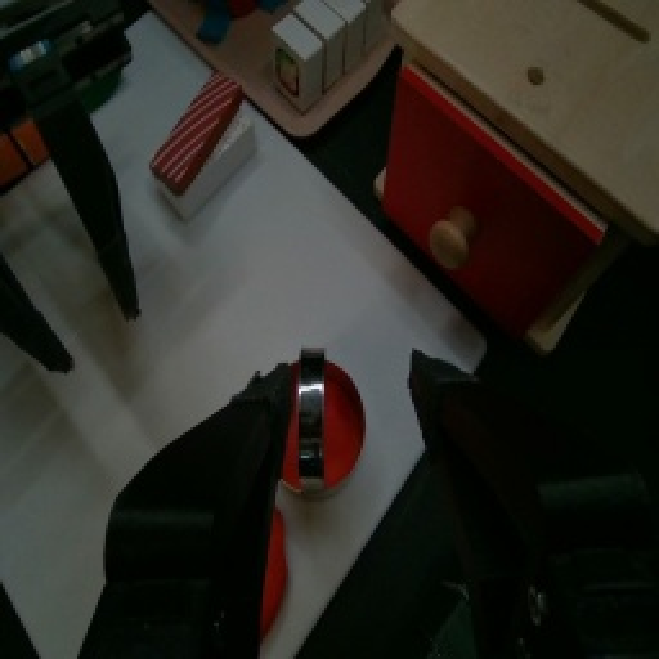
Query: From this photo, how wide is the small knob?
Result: 2.2 centimeters.
